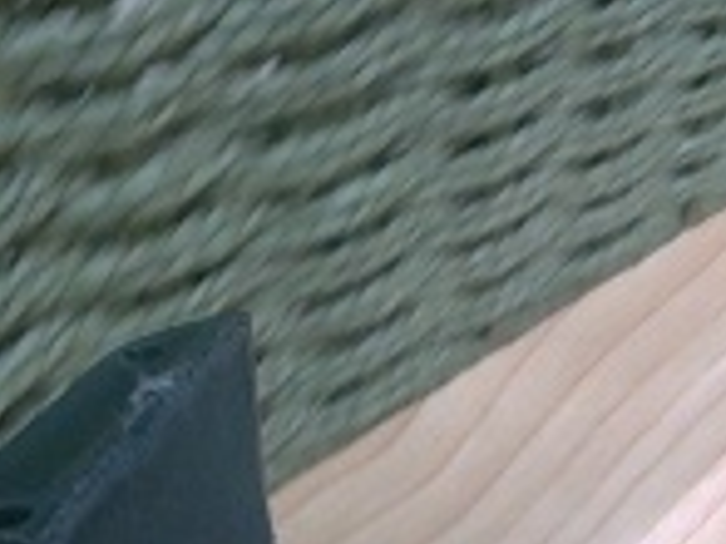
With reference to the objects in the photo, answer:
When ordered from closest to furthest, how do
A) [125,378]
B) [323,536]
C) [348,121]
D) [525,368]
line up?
[125,378] < [348,121] < [323,536] < [525,368]

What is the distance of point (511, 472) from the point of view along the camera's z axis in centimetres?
18.2

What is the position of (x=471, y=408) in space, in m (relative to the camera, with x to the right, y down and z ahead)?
(0.020, 0.024, 0.192)

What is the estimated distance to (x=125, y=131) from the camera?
125 millimetres

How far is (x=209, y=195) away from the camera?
0.453ft

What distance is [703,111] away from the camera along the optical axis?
0.200 meters

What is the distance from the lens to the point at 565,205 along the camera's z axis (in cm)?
18.8

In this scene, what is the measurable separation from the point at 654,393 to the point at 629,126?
49 mm

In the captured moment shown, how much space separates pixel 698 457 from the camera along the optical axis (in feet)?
0.601

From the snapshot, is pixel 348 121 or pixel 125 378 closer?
pixel 125 378

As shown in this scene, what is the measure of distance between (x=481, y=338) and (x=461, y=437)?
1.9cm

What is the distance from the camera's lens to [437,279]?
0.579 feet

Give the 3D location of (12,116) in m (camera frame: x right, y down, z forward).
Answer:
(-0.034, -0.015, 0.117)

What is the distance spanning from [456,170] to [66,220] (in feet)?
0.199

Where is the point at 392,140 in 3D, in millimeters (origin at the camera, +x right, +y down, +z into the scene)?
(5, -18, 153)

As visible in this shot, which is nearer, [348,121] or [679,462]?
[348,121]

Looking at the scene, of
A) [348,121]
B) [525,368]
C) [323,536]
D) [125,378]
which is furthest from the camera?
[525,368]

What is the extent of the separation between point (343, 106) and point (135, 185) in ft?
0.095

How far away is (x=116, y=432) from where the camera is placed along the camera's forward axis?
7.9 cm

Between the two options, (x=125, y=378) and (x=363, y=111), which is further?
(x=363, y=111)

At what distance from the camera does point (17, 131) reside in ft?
0.386

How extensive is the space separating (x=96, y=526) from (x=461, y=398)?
0.414ft

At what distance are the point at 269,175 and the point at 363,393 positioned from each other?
0.168 ft
